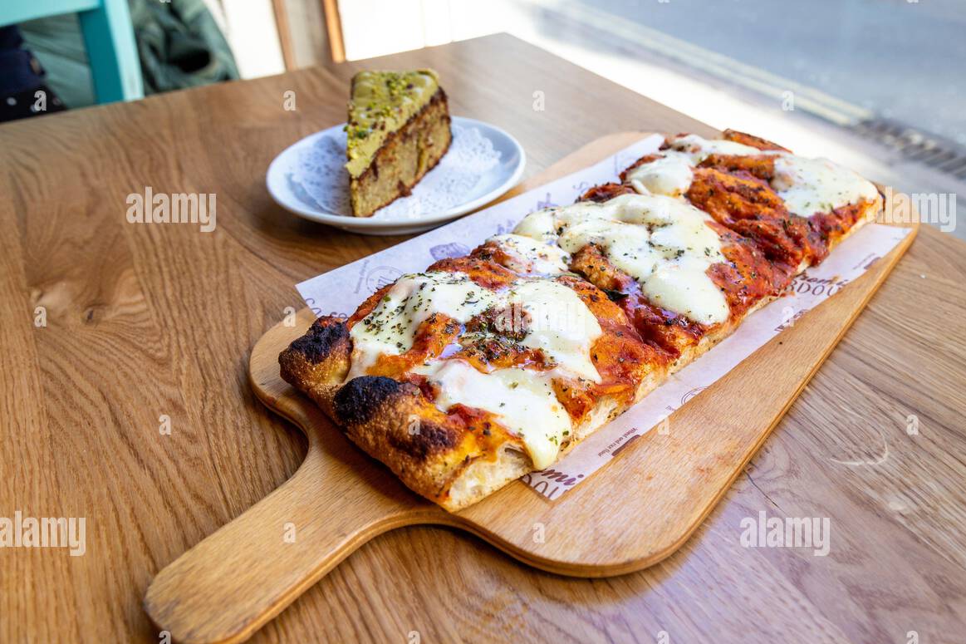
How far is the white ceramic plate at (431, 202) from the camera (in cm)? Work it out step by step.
Endpoints: (266, 187), (524, 170)
Physical size ~ 16.2 cm
Size in pixels = sqrt((524 - 266)**2 + (187 - 170)**2) = 259 px
Focal length ~ 800 px
Distance = focal length * physical size / size in pixels = 800 * 16.2 / 259 = 50.0 cm
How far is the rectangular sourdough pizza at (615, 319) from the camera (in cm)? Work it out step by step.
Endpoints: (347, 437), (858, 175)
Physical size ~ 25.4 cm
Size in pixels = sqrt((858 - 347)**2 + (437 - 175)**2) = 574 px
Distance = focal length * physical size / size in pixels = 800 * 25.4 / 574 = 35.4 cm
